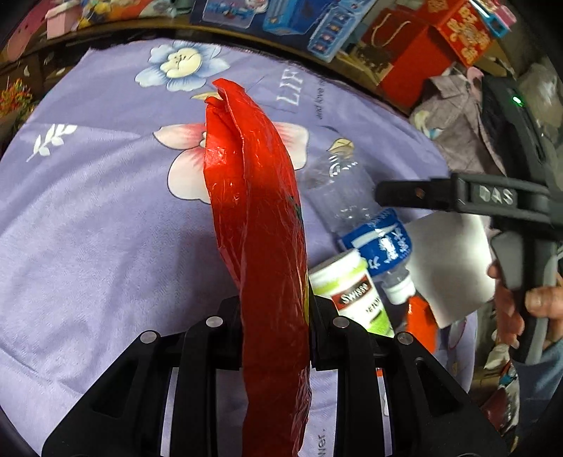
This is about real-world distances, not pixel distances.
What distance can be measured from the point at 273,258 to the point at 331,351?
3.9 centimetres

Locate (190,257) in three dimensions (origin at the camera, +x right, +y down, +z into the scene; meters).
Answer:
(-0.063, 0.022, 0.153)

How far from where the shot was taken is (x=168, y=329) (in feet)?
0.41

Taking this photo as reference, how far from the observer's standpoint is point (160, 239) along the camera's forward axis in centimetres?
14.9

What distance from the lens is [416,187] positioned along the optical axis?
0.12 meters

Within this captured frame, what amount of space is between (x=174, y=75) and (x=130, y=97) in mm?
79

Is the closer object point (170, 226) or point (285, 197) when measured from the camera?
point (285, 197)

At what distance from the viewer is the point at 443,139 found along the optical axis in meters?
0.61

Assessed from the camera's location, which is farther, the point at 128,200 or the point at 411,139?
the point at 411,139

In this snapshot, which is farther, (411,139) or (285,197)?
(411,139)

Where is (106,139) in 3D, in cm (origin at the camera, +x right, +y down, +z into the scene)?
(-16.3, -8.6, 14.9)

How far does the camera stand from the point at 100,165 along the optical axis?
13.9 centimetres

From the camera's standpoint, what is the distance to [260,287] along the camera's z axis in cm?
6.9

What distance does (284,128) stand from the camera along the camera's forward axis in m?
0.22

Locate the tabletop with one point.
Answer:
(88,218)

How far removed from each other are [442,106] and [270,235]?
84.5cm

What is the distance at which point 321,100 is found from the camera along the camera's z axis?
0.31m

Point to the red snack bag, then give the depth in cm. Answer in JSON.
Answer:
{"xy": [259, 225], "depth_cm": 7.6}

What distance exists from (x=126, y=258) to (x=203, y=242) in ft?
0.20
